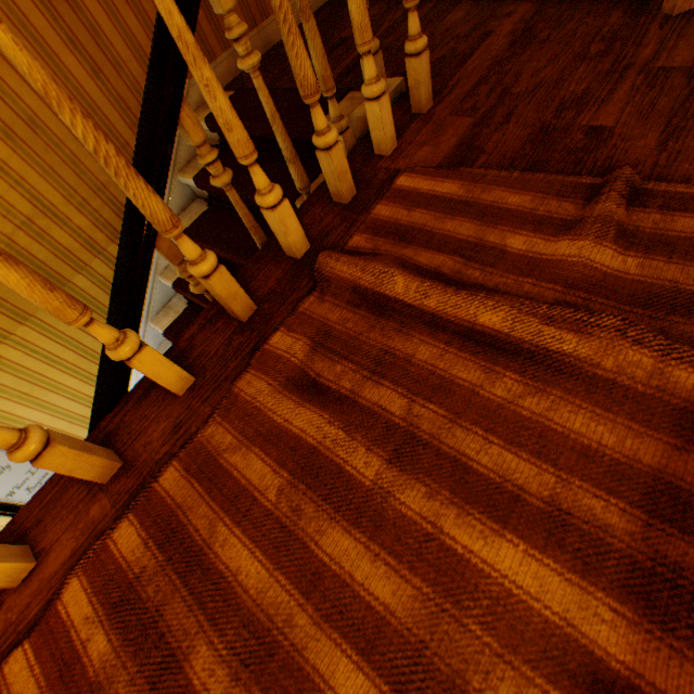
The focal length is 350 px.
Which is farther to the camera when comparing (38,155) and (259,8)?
(259,8)

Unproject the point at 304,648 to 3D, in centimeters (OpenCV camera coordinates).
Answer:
(-9, 62, 71)

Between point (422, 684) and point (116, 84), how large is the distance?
3.26 metres

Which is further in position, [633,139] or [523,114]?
[523,114]

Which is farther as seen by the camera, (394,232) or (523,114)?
(523,114)

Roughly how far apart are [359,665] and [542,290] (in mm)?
992

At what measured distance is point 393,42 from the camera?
7.41ft

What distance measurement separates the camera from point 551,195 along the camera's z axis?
1161 mm

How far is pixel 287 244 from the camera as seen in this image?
1.35 metres

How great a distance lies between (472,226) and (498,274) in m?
0.24

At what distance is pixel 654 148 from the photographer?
1.17 meters

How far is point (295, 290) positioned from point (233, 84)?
245cm

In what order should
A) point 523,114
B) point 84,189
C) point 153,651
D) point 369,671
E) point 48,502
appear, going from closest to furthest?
point 369,671 → point 153,651 → point 48,502 → point 523,114 → point 84,189

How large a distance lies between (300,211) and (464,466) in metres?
1.27

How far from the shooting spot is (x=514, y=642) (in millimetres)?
618

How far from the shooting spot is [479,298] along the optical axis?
3.17ft

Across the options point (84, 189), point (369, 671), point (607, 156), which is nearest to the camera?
point (369, 671)

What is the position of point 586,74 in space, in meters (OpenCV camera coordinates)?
(1.03, -1.17, 1.49)

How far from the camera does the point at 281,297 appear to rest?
51.8 inches

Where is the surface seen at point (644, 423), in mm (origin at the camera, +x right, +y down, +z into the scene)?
(647, 166, 754)

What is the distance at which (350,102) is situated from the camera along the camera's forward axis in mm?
1993

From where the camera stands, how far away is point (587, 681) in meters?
0.58

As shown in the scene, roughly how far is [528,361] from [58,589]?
1428 millimetres
